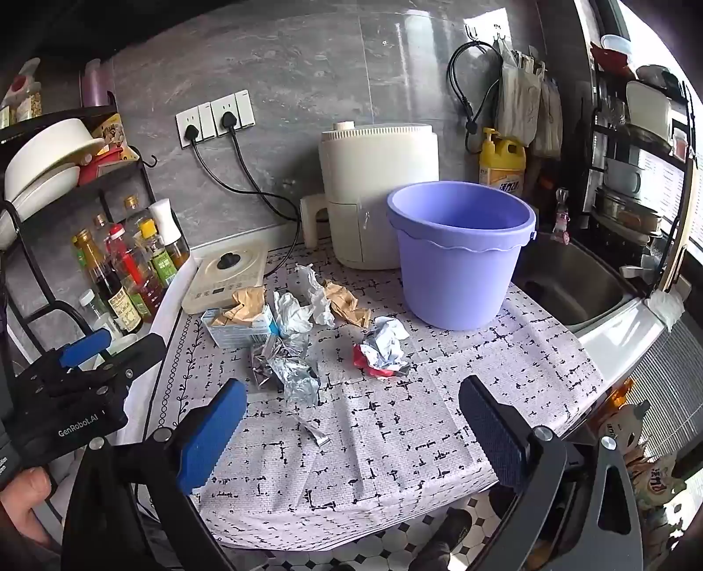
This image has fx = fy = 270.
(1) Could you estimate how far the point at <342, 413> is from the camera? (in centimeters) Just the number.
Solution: 28.6
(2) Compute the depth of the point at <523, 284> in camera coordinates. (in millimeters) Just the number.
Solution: 619
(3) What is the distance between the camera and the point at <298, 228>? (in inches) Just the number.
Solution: 24.4
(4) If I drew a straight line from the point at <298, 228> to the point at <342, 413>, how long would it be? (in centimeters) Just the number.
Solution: 46.2
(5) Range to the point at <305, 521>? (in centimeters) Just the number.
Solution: 22.0
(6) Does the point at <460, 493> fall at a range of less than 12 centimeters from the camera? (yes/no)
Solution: No.
